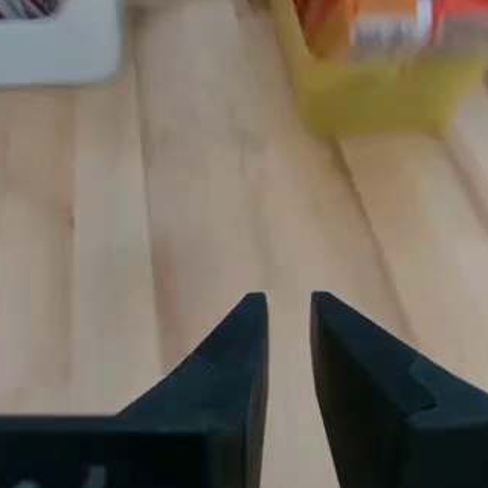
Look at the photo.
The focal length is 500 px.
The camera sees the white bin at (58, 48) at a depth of 0.350 metres.
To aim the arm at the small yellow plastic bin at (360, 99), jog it 0.063 metres right and 0.019 metres up.
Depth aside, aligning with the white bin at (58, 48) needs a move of 0.145 metres left and 0.051 metres up.
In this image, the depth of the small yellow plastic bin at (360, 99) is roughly 0.324 metres.
